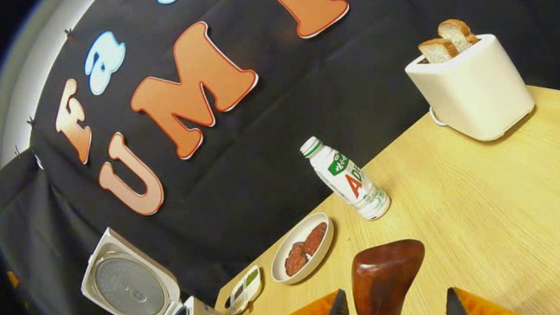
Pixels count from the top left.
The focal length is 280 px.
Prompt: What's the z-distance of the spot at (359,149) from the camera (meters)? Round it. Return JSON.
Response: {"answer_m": 0.79}

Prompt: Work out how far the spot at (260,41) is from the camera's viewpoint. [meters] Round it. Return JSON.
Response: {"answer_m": 0.73}

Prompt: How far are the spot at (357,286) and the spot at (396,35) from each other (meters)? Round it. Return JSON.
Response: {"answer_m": 0.73}

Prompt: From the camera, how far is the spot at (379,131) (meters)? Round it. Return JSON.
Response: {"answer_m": 0.76}

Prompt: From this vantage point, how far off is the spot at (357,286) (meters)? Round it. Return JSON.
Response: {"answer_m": 0.10}

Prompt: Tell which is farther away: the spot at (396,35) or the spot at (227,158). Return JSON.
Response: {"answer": "spot at (227,158)"}

